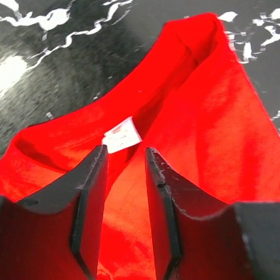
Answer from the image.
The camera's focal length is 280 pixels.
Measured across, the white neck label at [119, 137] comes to 1.8 cm.
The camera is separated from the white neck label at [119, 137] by 21.0 cm.
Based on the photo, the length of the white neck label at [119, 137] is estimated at 2.8 cm.
